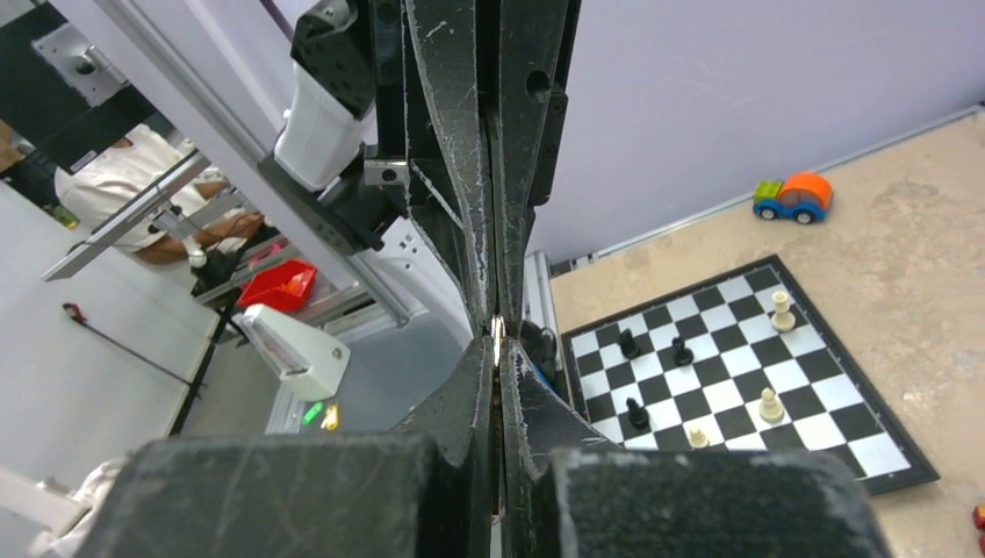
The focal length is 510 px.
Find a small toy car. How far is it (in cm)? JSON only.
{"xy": [795, 198], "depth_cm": 70.3}
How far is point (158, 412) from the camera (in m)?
2.48
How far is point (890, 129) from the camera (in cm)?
77.1
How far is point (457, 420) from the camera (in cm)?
8.5
